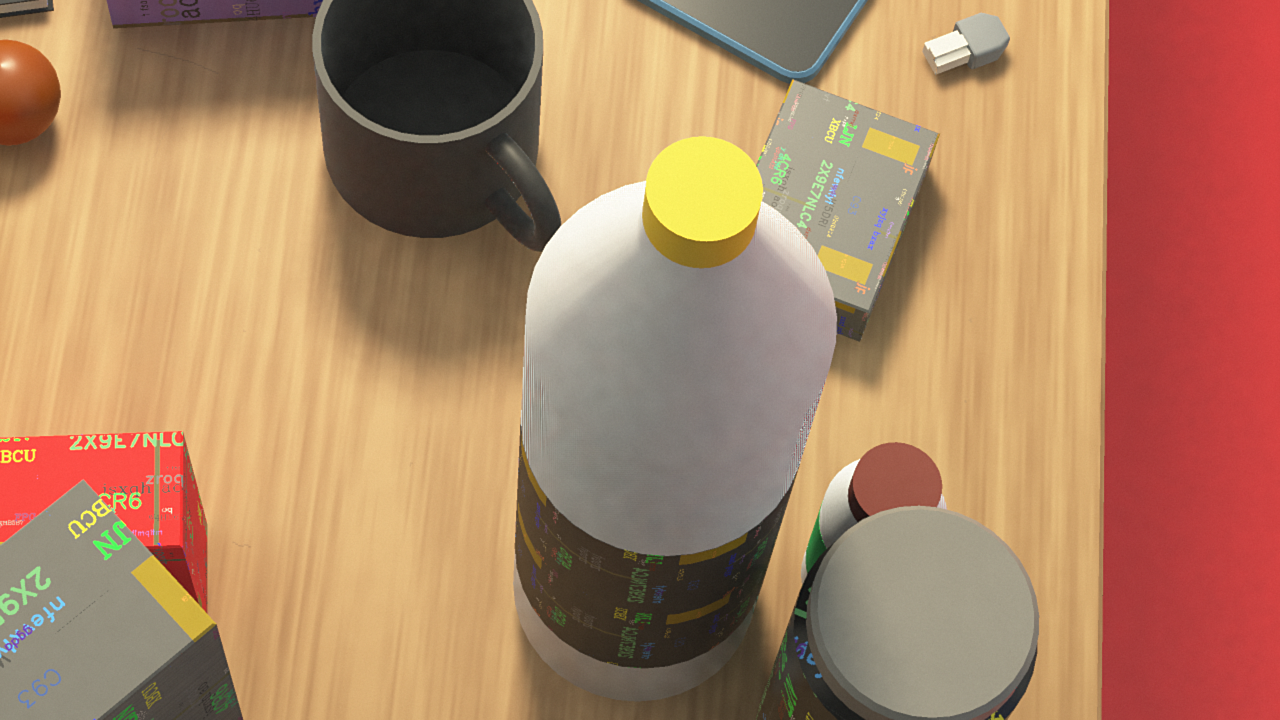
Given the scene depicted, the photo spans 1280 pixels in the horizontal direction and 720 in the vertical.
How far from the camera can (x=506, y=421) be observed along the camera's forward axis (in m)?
0.984

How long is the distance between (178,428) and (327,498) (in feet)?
0.202

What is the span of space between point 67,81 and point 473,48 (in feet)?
0.518

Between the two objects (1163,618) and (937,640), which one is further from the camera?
(1163,618)

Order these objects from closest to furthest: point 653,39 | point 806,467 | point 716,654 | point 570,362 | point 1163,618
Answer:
point 570,362 → point 716,654 → point 806,467 → point 653,39 → point 1163,618

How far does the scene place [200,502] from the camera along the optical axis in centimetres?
93.4

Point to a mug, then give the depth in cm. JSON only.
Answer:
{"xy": [435, 93], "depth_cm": 103.3}

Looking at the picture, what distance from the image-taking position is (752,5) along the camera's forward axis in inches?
41.43

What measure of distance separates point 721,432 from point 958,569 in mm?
122

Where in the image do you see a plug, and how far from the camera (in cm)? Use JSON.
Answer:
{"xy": [968, 44], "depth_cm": 104.8}

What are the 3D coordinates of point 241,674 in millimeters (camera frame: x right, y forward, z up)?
(-141, 939, -111)

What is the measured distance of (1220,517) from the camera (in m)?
1.651

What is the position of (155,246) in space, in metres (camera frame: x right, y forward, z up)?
(-0.183, 1.004, 0.043)

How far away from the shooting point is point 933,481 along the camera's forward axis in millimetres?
883

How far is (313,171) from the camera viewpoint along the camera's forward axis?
1.021 m

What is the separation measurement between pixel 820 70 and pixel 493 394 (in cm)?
19.0

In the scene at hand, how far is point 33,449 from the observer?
871 mm

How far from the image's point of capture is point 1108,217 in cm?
173.1

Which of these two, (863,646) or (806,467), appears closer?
(863,646)
